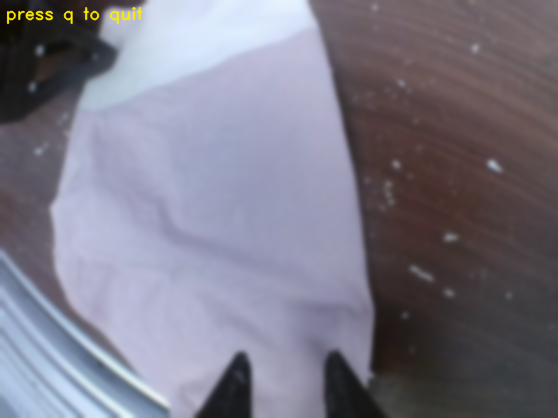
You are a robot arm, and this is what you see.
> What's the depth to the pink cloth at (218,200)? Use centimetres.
approximately 14.0 cm
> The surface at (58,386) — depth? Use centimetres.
approximately 14.9 cm
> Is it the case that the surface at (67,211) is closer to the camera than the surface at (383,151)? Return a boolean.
false
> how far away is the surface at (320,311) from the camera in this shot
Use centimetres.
approximately 12.7 cm
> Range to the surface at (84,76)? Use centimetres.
approximately 14.6 cm
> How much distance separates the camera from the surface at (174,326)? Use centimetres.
approximately 13.8 cm
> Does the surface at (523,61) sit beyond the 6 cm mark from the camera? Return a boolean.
true
